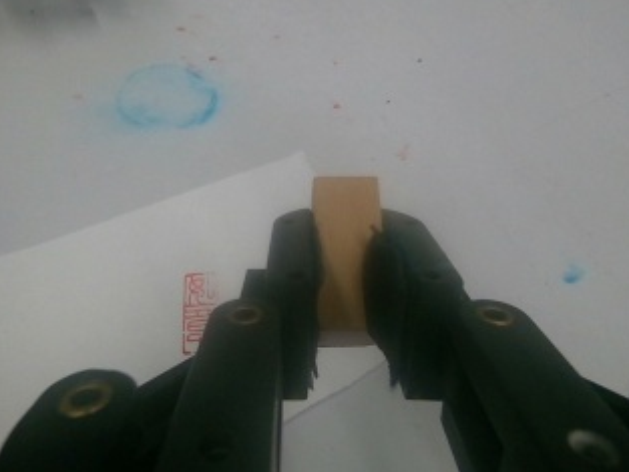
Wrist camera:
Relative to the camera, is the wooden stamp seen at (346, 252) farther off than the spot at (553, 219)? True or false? false
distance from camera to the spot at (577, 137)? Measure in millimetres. about 242 millimetres
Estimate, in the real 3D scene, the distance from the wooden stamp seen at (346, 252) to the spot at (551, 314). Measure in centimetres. about 13.1 centimetres
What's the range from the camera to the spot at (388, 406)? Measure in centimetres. about 15.8 centimetres
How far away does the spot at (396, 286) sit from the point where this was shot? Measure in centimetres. about 8.3 centimetres
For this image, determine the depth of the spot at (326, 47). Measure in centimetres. about 24.9 centimetres
